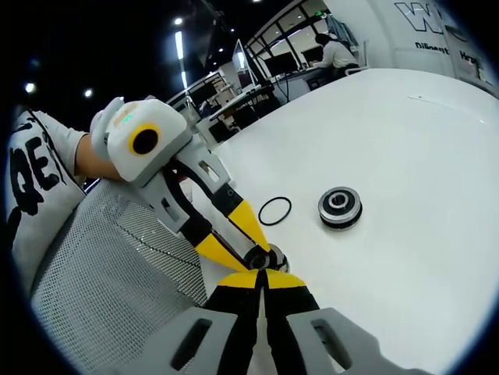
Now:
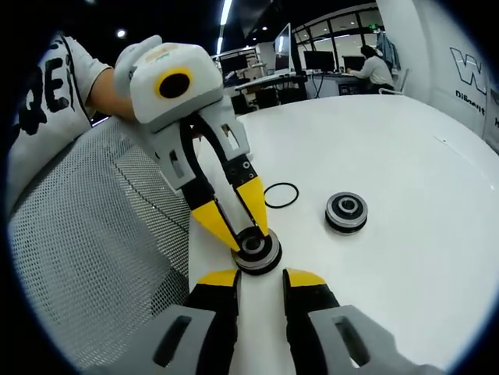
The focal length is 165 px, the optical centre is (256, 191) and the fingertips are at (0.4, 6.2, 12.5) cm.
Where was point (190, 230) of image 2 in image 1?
[201, 266]
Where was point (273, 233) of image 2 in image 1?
[276, 248]
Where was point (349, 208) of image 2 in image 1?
[340, 203]
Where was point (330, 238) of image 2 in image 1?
[330, 237]
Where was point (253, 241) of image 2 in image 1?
[258, 260]
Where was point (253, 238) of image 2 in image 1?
[257, 257]
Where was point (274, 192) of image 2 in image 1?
[269, 210]
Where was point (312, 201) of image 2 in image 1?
[305, 208]
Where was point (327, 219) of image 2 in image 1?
[323, 220]
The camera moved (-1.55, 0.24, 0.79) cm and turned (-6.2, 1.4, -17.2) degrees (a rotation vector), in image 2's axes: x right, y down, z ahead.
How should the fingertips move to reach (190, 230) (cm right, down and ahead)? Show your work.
Same point in image 1: (201, 266)
Lens distortion: too large to triangulate
Depth by eye ≈ 18.6 cm
Right of the camera ≈ -8.1 cm
Down from the camera ≈ 4.7 cm
Offset = (right, down, depth) − fingertips = (-8.1, 4.7, 18.6) − (0.4, 6.2, 12.5) = (-8.5, -1.5, 6.1) cm
Between the fingers? no
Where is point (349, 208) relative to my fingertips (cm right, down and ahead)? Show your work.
Same point in image 1: (340, 203)
Lens distortion: too large to triangulate
Depth by eye ≈ 13.2 cm
Right of the camera ≈ 8.4 cm
Down from the camera ≈ 1.5 cm
Offset = (right, down, depth) − fingertips = (8.4, 1.5, 13.2) − (0.4, 6.2, 12.5) = (8.0, -4.7, 0.7) cm
Between the fingers? no
